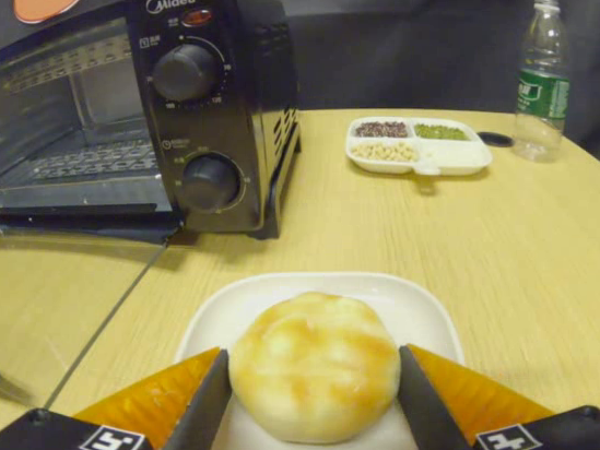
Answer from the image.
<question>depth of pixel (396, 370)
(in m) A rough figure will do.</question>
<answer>~0.12 m</answer>
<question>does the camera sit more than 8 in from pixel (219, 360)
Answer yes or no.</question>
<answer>no</answer>
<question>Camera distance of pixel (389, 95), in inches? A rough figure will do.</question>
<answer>~24 in</answer>
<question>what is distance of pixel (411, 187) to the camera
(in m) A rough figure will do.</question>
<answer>~0.31 m</answer>
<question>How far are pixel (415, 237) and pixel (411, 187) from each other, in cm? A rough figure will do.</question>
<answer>~8 cm</answer>
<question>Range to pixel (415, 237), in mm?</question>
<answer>~246 mm</answer>
